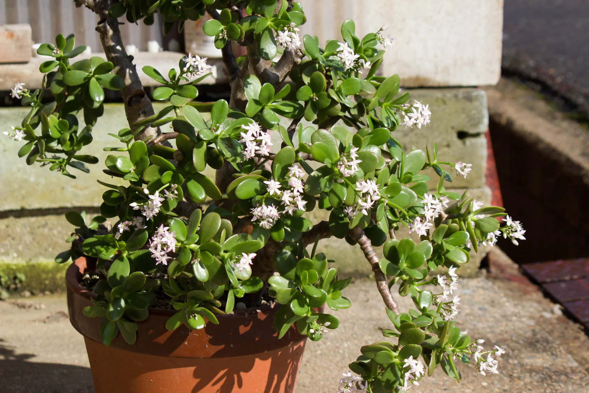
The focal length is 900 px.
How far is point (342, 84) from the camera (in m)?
1.083
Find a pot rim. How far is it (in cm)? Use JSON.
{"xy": [184, 340], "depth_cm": 111.6}
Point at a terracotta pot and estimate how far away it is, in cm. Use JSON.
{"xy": [188, 351], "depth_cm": 111.8}
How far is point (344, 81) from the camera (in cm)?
108.2
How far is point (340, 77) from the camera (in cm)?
110.6
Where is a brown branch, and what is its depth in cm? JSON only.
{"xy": [375, 267], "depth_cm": 109.5}
